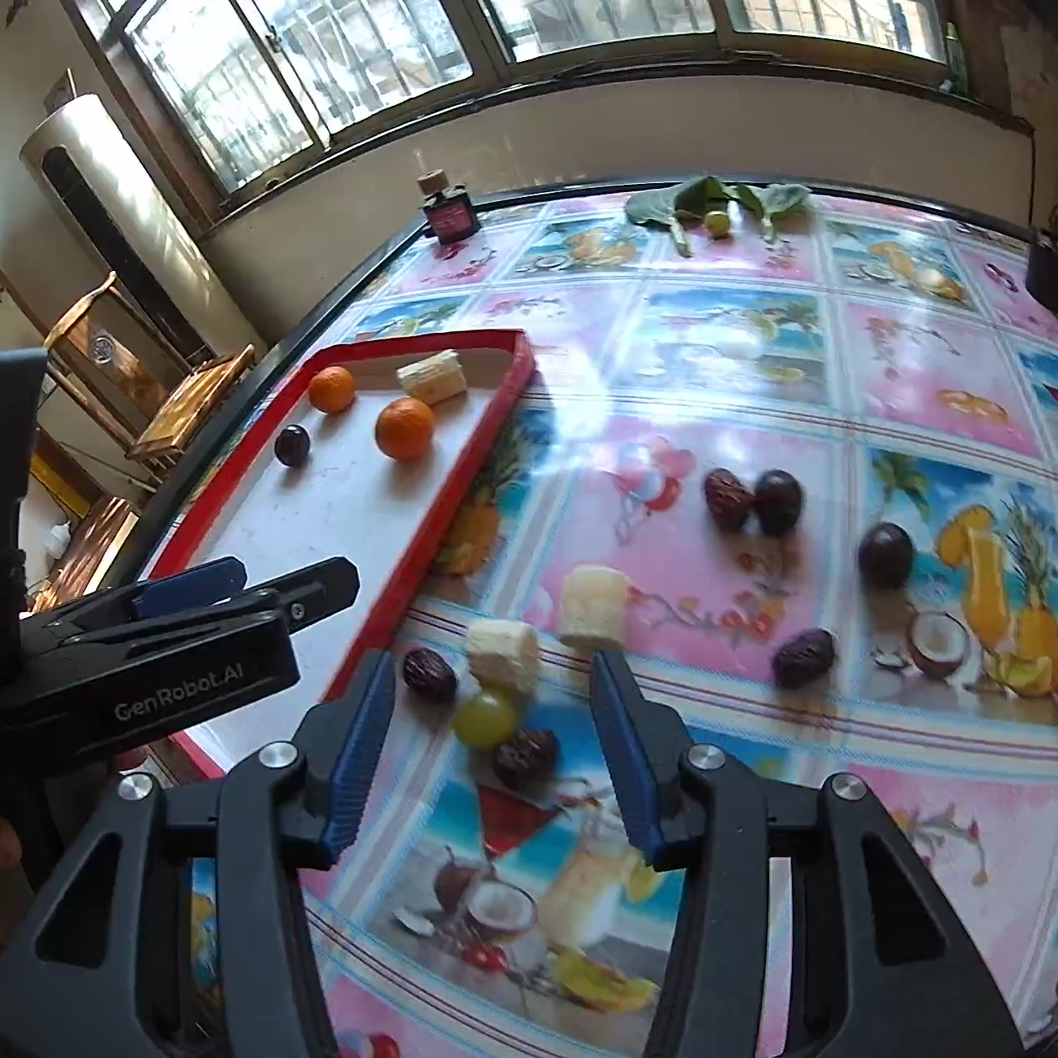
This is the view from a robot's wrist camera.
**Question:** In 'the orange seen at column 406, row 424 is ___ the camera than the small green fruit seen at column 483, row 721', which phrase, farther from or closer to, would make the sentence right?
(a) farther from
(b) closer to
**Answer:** (a) farther from

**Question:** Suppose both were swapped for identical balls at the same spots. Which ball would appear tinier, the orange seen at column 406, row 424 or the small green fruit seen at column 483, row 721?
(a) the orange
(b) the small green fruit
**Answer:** (a) the orange

